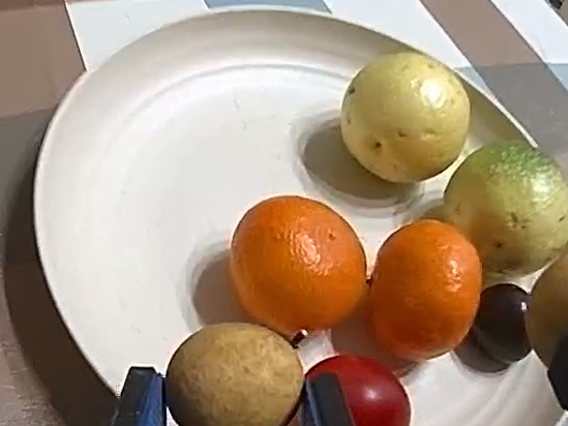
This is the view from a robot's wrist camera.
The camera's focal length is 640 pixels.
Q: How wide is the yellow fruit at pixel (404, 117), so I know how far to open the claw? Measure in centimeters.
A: The true width of the yellow fruit at pixel (404, 117) is 4.6 centimeters.
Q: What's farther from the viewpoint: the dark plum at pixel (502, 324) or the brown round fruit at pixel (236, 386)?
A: Looking at the dark plum at pixel (502, 324) and the brown round fruit at pixel (236, 386), the one further back is the dark plum.
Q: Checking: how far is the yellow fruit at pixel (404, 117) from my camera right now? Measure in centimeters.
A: The range from the camera to the yellow fruit at pixel (404, 117) is 20.7 centimeters.
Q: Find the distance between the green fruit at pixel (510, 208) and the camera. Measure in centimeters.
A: The green fruit at pixel (510, 208) sits 19.4 centimeters from the camera.
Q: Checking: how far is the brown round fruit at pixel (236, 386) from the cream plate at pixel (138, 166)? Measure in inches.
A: The real-world distance between the brown round fruit at pixel (236, 386) and the cream plate at pixel (138, 166) is approximately 4.6 inches.
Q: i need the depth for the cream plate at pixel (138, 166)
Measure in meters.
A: Looking through the camera, the cream plate at pixel (138, 166) is about 0.213 meters away.
